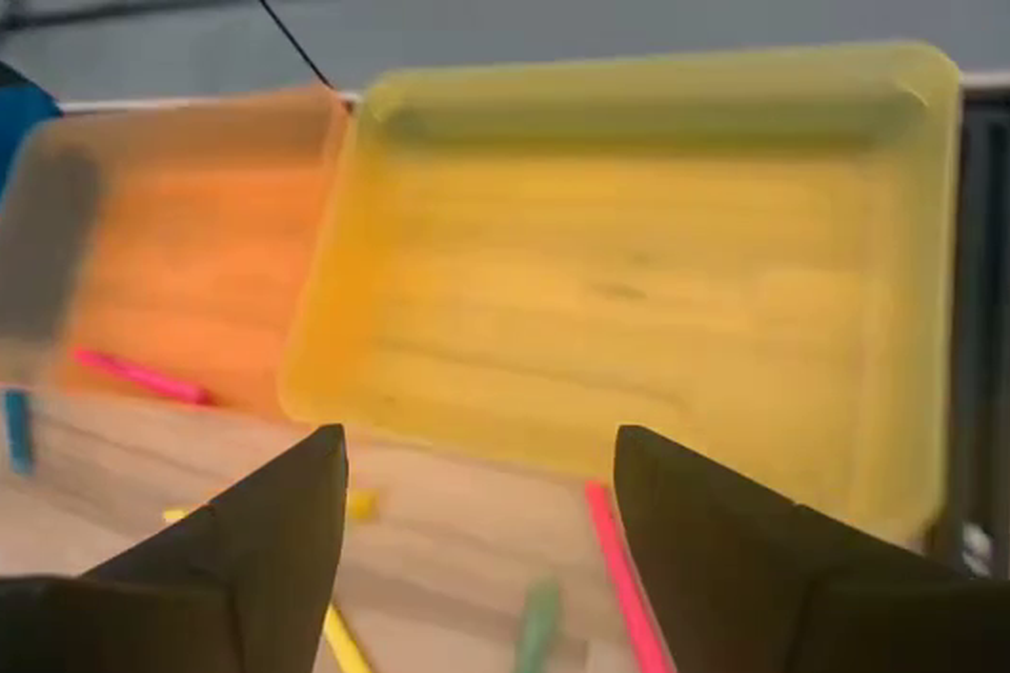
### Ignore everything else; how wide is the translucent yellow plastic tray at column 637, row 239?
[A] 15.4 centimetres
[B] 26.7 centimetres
[B] 26.7 centimetres

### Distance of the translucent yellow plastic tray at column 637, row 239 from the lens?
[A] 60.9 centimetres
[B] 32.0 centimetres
[B] 32.0 centimetres

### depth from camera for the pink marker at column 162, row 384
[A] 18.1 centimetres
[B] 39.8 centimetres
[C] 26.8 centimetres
[B] 39.8 centimetres

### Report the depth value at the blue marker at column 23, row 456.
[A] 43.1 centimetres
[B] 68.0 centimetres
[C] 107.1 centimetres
[A] 43.1 centimetres

